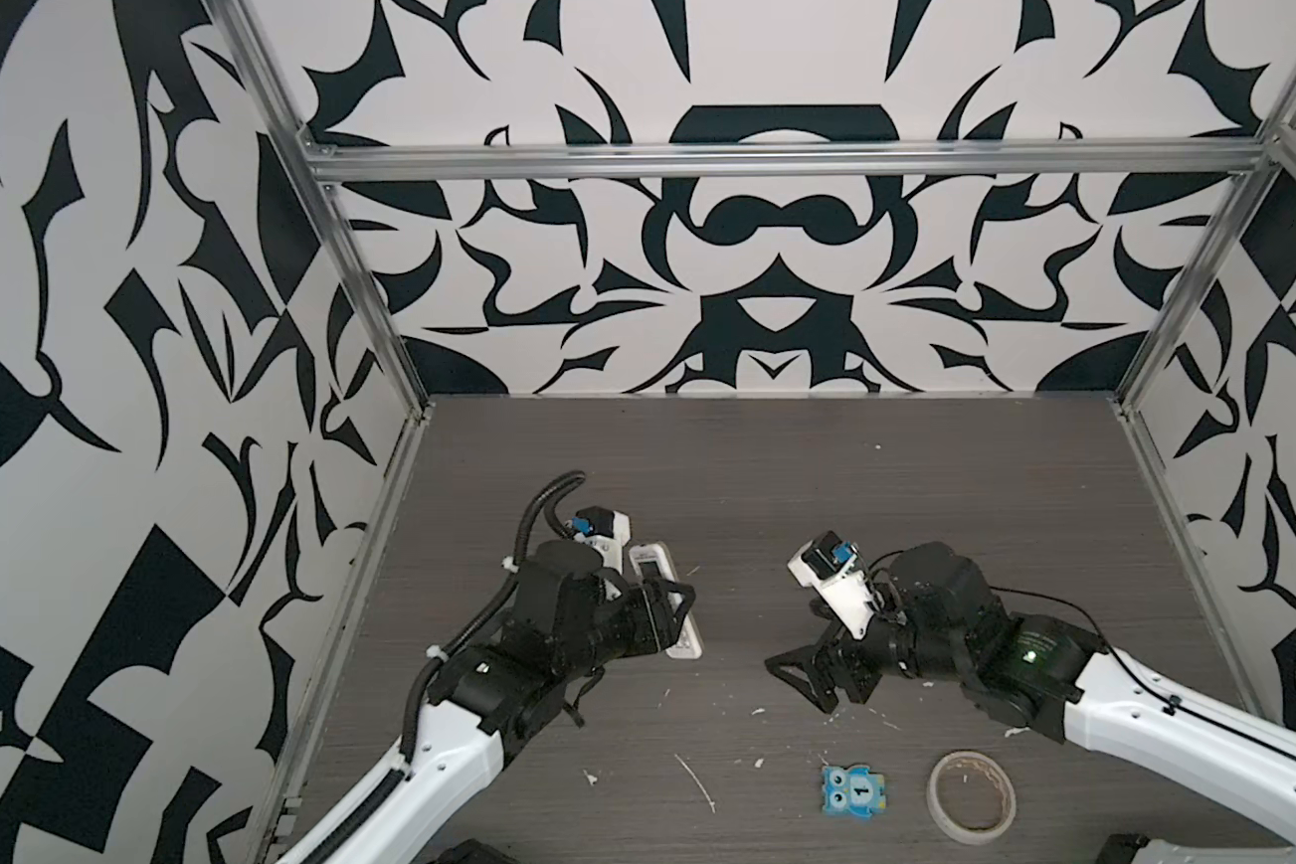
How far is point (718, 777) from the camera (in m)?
0.857
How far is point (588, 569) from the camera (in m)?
0.608
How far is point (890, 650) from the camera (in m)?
0.648
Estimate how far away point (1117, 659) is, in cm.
54.1
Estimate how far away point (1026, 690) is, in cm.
55.0
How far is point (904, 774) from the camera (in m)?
0.846
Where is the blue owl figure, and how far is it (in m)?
(859, 789), 0.829 m
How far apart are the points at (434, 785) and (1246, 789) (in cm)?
51.6
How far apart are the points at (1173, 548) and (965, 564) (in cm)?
66.8
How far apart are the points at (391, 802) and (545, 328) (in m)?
0.818
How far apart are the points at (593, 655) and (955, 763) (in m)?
0.448
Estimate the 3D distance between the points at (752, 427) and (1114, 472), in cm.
56.2
